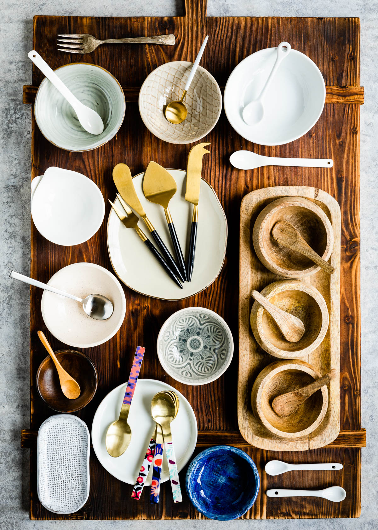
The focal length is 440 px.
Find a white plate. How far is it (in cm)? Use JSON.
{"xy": [181, 212], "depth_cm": 58.0}
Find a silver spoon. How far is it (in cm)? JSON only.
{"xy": [88, 303], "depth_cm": 56.5}
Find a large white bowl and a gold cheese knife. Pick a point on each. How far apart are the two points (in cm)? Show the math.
Large white bowl: pixel (279, 96), depth ≈ 58.3 cm
Gold cheese knife: pixel (193, 197), depth ≈ 56.9 cm
Offset in the image plane ≈ 17.5 cm
Depth offset = 58.3 - 56.9 = 1.4 cm
Distance = sqrt(offset in the image plane^2 + depth offset^2) = sqrt(17.5^2 + 1.4^2) = 17.6 cm
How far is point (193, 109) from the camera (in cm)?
57.6
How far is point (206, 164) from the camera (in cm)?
58.9
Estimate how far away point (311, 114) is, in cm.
57.1
